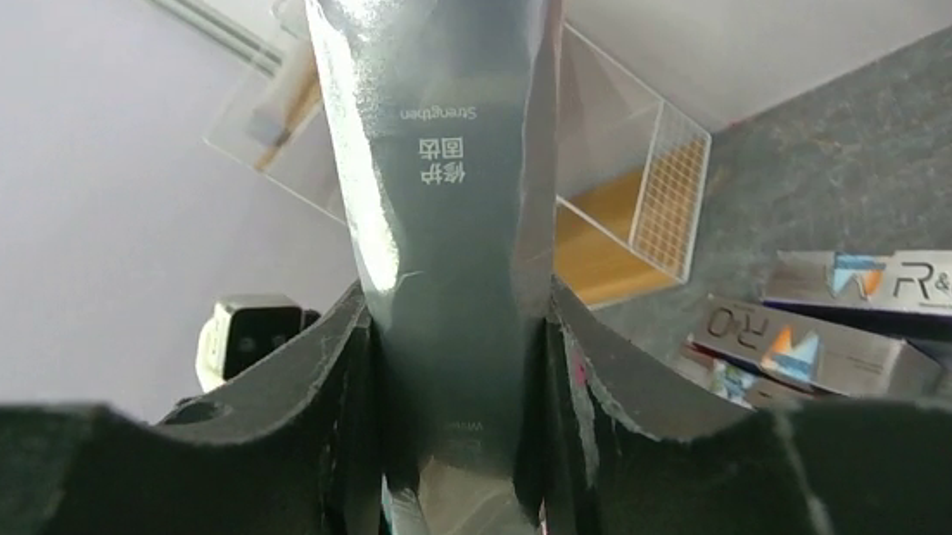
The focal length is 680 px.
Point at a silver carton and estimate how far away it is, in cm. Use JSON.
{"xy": [814, 354], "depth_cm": 48.3}
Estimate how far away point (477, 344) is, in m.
0.11
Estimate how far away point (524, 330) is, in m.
0.11
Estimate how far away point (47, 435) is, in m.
0.03
